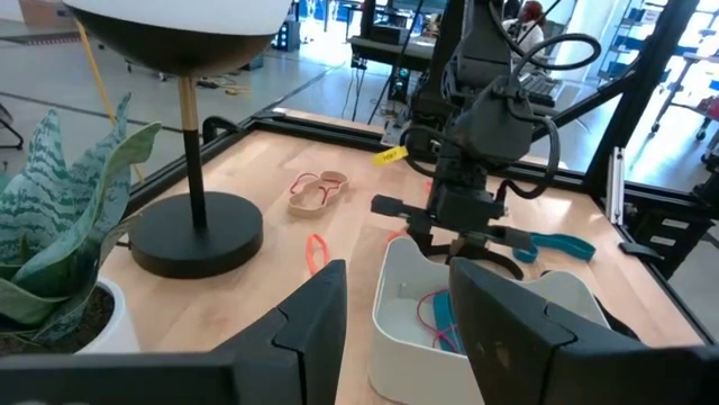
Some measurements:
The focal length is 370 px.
Q1. What distance is the spot at pixel (412, 255) from the camera at (cm)?
A1. 38.4

Q2. What distance is the spot at pixel (643, 325) from the camera at (cm)?
A2. 42.7

Q3. What distance is the spot at pixel (47, 216) from the camera at (cm)?
A3. 21.7

Q4. What distance is the spot at pixel (599, 332) from the camera at (cm)?
A4. 6.2

Q5. What distance is the spot at pixel (489, 277) from the camera at (cm)?
A5. 9.0

Q6. What distance is the spot at pixel (76, 230) from the camera at (cm)?
A6. 17.9

Q7. How far away from the viewer does the spot at pixel (283, 356) sit (cm)?
A7. 5.5

